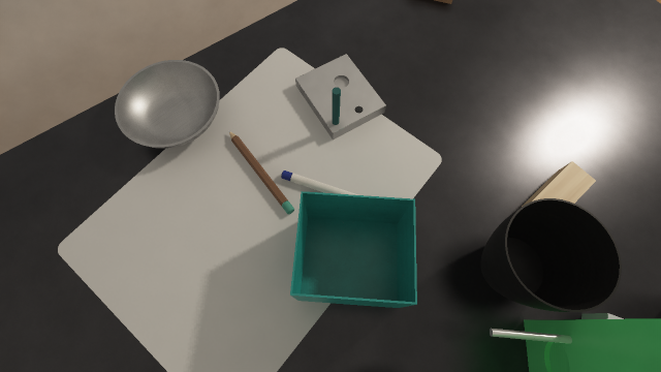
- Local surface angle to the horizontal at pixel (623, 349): 90°
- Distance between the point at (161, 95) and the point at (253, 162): 15.3 centimeters
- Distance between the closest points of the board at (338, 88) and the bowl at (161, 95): 9.2 centimeters
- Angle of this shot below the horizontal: 69°
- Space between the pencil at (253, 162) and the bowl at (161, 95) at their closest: 2.1 centimeters
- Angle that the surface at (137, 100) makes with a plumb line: 41°
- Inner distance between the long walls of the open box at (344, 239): 8.5 centimeters
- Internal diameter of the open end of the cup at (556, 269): 8.8 centimeters
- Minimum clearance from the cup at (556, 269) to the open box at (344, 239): 7.0 centimeters
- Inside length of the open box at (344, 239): 9.8 centimeters
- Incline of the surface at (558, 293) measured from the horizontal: 77°
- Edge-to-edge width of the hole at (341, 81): 1.9 centimeters
